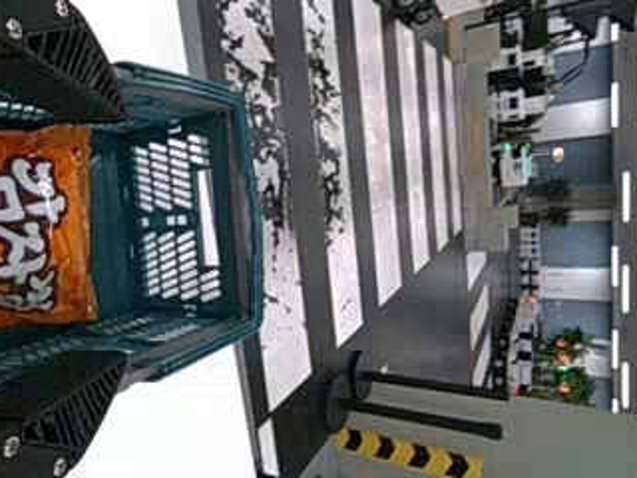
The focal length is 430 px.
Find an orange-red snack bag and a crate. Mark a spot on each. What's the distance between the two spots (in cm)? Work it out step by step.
Orange-red snack bag: pixel (6, 241), depth ≈ 27.0 cm
Crate: pixel (178, 273), depth ≈ 41.8 cm
Gap across the image ≈ 7.9 cm
Depth gap = 41.8 − 27.0 = 14.8 cm
Straight-line distance = √(gap across the image² + depth gap²) = √(7.9² + 14.8²) = 16.8 cm
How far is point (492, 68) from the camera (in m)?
7.68
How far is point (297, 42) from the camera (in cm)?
224.7
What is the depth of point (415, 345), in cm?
395.3
